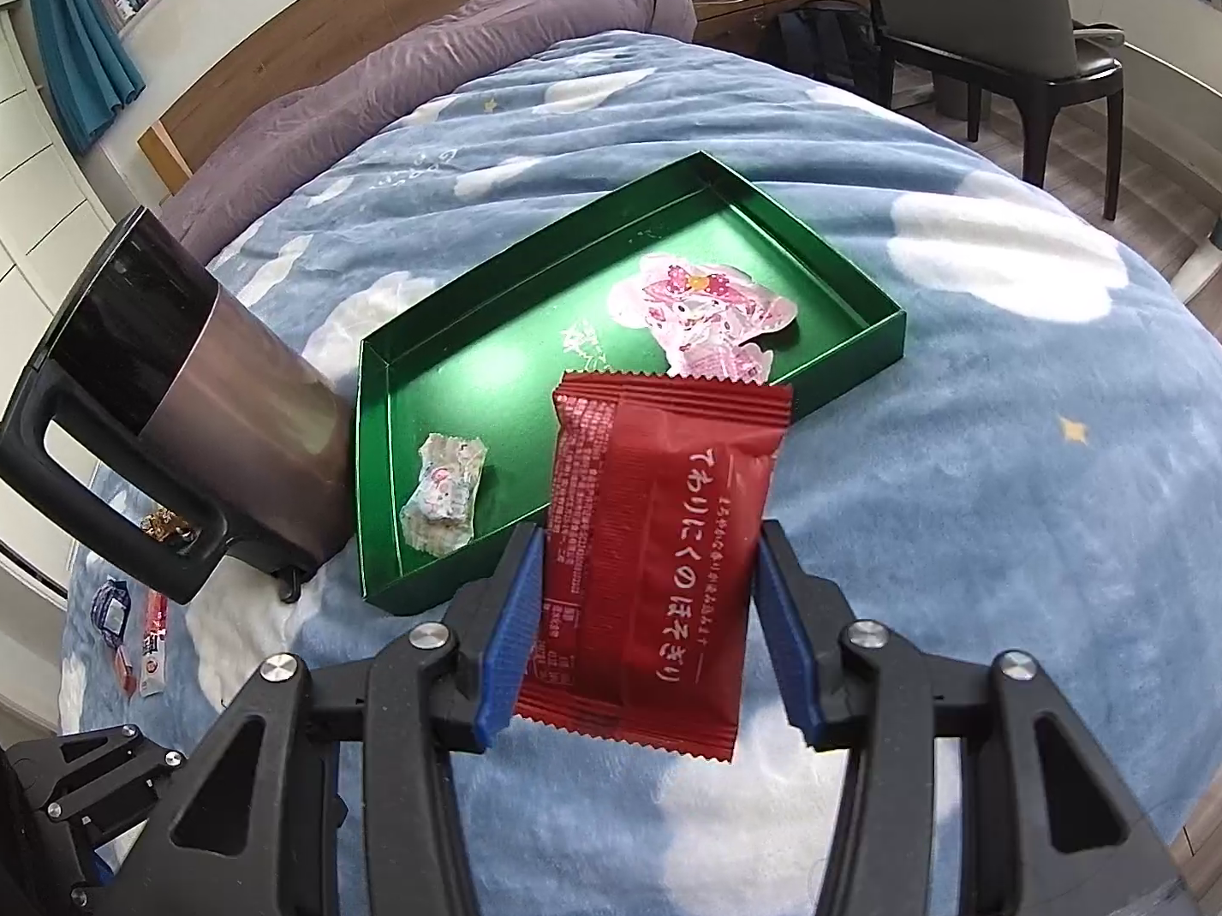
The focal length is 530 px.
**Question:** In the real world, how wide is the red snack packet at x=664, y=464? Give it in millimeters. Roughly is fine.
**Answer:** Maybe 46 mm.

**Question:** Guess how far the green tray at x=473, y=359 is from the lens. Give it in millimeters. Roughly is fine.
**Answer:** Estimated at 352 mm.

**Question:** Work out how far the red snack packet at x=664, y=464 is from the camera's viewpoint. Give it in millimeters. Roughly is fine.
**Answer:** That's 114 mm.

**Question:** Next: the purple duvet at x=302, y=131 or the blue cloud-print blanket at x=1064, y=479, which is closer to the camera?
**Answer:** The blue cloud-print blanket is nearer the lens.

